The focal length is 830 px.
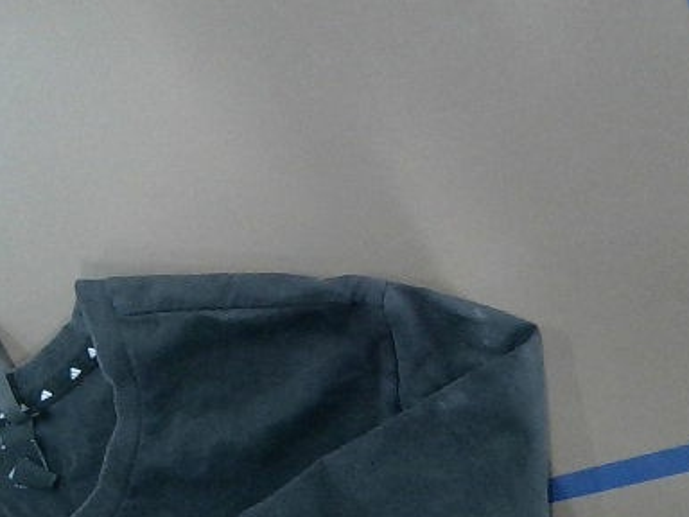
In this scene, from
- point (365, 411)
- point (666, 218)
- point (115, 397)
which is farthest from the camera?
point (115, 397)

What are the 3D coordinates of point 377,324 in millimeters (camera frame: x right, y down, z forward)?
(13, 25, 317)

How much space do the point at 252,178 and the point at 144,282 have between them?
6.8cm

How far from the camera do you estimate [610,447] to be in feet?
0.966

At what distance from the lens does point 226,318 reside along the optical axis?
0.341 m

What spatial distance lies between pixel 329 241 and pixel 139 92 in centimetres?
10.2

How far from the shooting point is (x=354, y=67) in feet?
1.004

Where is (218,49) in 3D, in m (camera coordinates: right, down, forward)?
(-0.049, -0.081, 0.327)

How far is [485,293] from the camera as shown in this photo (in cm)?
30.2

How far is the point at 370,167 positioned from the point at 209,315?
9.3 cm

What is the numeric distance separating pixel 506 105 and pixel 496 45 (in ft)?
0.065

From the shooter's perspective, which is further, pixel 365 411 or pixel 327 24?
pixel 365 411

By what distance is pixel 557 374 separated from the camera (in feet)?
0.975

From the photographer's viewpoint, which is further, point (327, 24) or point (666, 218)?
point (327, 24)

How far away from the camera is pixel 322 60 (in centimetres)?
31.1

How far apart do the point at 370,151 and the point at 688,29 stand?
0.369 feet

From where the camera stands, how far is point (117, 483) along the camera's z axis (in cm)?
38.9

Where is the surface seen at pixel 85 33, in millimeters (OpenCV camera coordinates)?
(-107, -93, 351)

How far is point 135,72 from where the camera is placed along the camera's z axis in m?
0.345

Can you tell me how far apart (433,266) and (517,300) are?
0.033 meters

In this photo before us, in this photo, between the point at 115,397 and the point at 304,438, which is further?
the point at 115,397

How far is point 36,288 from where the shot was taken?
0.391m

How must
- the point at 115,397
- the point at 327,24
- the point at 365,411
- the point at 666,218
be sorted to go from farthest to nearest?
the point at 115,397, the point at 365,411, the point at 327,24, the point at 666,218
